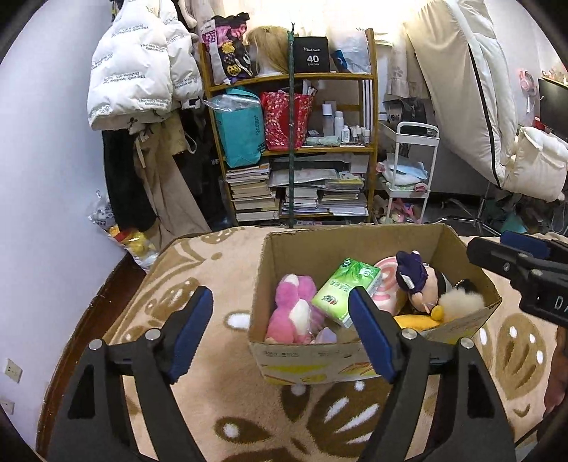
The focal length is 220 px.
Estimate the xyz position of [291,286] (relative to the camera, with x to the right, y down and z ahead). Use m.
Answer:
(0.011, 0.060, 0.237)

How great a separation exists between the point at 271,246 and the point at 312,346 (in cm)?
14.4

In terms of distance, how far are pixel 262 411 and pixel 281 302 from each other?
4.98 inches

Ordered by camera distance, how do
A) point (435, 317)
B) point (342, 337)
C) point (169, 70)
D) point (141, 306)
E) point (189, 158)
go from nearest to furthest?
point (435, 317) → point (342, 337) → point (141, 306) → point (169, 70) → point (189, 158)

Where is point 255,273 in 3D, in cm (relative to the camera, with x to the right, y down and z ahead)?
(-4.2, 6.7, 35.1)

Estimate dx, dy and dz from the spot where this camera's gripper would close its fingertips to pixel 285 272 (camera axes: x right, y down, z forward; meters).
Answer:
(0.007, 0.017, 0.148)

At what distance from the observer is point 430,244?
0.248m

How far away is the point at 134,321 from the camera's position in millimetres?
288

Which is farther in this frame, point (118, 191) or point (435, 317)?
point (118, 191)

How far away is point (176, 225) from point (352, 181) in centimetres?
84.6

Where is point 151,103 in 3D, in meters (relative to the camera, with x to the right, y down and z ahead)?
(-0.376, -0.372, 0.473)

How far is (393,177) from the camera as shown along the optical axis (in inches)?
29.56

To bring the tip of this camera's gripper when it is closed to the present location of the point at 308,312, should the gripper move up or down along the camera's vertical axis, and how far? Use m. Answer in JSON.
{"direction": "down", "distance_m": 0.055}

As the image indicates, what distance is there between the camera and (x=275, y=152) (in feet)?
2.837

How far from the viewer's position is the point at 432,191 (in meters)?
1.166

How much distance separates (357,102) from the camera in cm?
91.9

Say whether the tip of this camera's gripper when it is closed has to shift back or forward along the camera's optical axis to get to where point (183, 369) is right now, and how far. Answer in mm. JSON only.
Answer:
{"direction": "back", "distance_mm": 66}

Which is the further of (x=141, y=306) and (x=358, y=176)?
(x=358, y=176)

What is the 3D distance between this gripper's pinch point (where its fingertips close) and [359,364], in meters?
0.104

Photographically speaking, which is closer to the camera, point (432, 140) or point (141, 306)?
point (141, 306)

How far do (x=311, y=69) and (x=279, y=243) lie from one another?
0.767m

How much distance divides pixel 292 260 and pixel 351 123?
3.189 feet

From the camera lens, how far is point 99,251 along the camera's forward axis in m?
0.793

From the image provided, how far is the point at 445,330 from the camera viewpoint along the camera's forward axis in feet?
0.418

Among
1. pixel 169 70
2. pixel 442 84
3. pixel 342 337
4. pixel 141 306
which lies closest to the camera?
pixel 342 337

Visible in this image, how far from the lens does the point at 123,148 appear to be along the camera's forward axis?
0.629 metres

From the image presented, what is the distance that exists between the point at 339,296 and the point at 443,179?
139.2 centimetres
